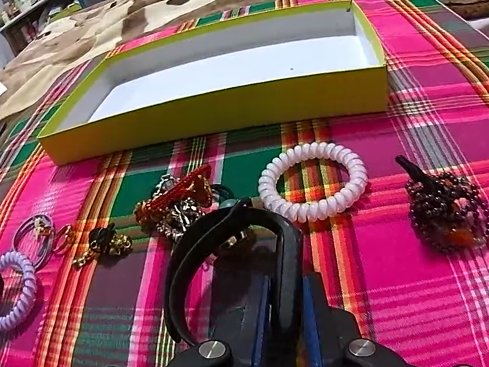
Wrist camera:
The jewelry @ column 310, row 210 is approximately 56 millimeters in width.
